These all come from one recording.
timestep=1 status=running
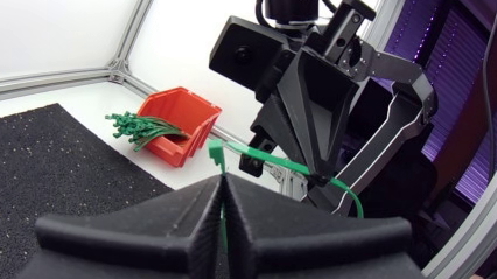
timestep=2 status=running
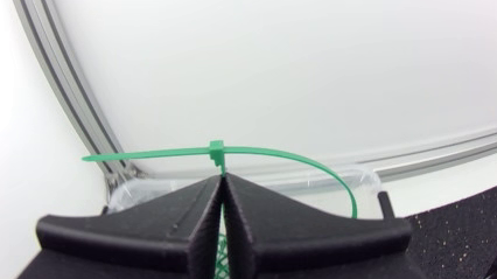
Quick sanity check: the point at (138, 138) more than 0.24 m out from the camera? Yes.
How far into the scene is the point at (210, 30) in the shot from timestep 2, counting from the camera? 0.306 m.
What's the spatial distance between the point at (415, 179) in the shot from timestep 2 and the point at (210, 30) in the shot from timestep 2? 0.424 m.
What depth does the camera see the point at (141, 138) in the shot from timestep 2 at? 0.436 m.
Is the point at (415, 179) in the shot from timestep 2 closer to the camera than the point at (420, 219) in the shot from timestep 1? Yes.
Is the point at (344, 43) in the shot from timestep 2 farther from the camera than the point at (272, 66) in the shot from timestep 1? Yes.
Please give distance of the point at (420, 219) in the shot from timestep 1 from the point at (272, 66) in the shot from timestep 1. 1.687 m.
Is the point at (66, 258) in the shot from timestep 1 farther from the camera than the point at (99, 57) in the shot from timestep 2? No.
